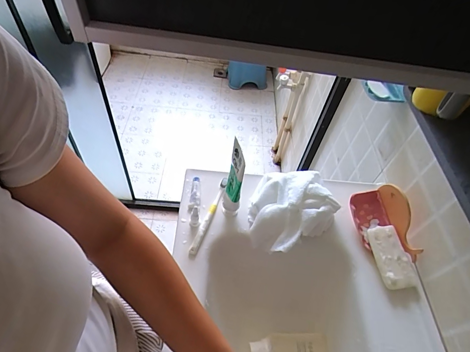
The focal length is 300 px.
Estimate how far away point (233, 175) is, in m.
0.54
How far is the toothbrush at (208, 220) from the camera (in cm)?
61.7
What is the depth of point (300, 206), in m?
0.59
